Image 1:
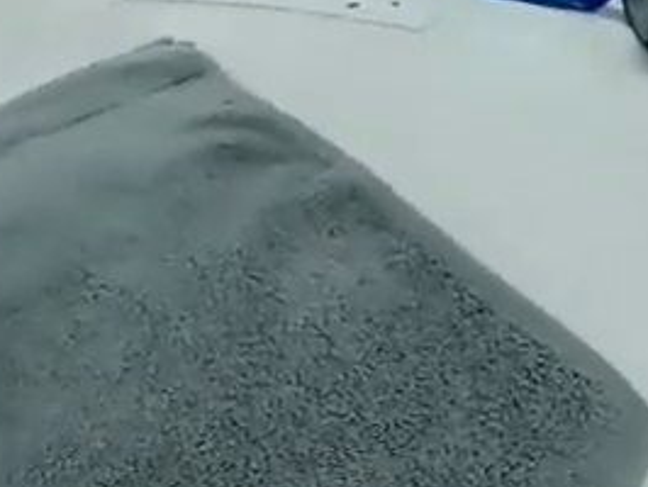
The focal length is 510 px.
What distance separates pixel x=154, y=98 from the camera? 261mm.
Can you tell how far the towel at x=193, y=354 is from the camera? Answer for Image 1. 146mm.
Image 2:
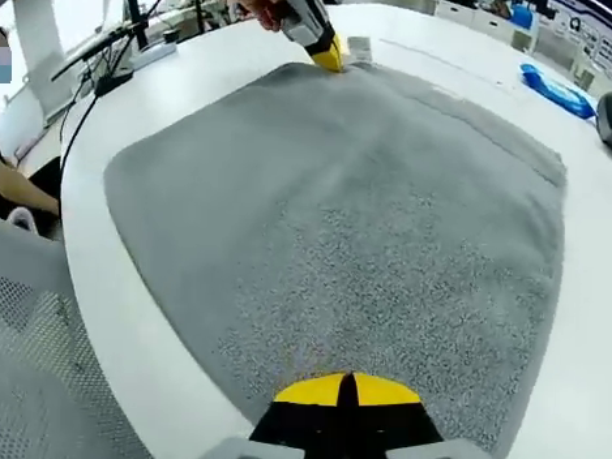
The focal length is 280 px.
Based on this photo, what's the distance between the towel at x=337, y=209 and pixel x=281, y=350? 91mm.
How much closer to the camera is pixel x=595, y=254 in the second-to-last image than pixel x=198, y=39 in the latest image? 357mm.
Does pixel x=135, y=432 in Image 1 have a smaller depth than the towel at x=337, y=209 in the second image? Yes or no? Yes.
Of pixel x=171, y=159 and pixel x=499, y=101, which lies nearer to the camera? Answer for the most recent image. Pixel x=171, y=159.
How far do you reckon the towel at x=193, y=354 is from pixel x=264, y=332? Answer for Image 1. 22mm.
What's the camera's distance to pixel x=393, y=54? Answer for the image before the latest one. 304mm.
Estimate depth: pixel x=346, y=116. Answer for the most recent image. 238mm.
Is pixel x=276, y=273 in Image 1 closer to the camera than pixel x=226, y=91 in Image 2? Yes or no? Yes.
